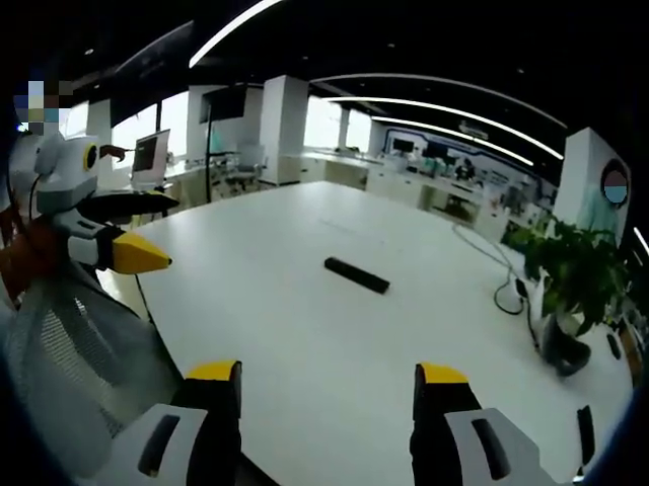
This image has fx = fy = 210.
> How far from the camera would you say the spot at pixel (241,276) is? A rough figure will do.
41 cm.
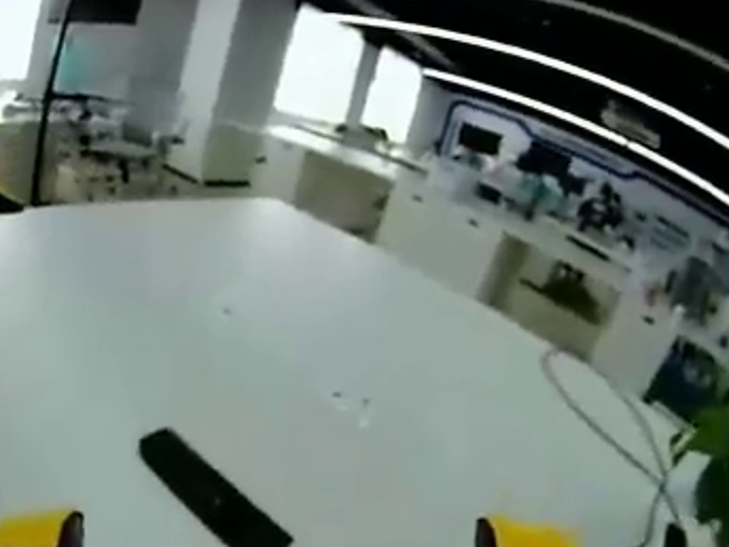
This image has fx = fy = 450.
> How far from the camera would you say the spot at pixel (259,319) is? A rough figure will do.
58 cm.
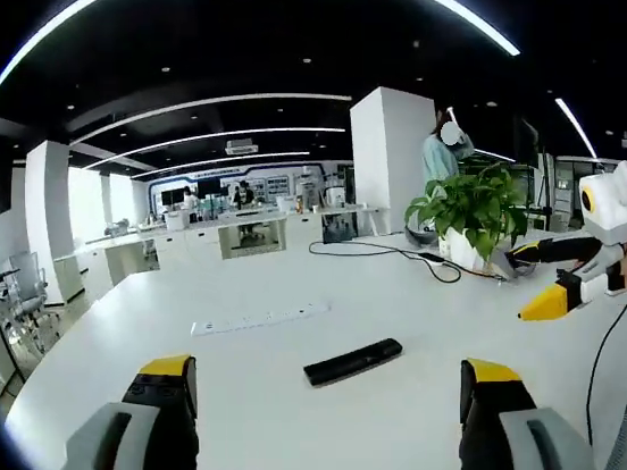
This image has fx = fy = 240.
> How far from the camera would you say the spot at pixel (266,97) is? A rough figure will do.
307 cm.
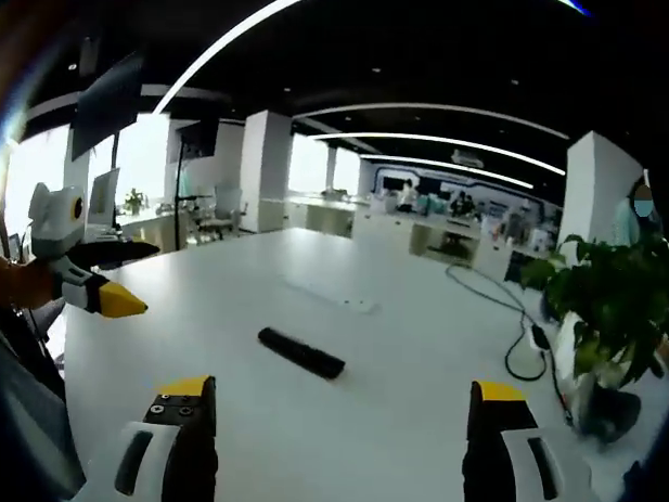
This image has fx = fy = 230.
> How far from the camera would you say the spot at pixel (356,133) is? A rough figure will do.
458 cm.
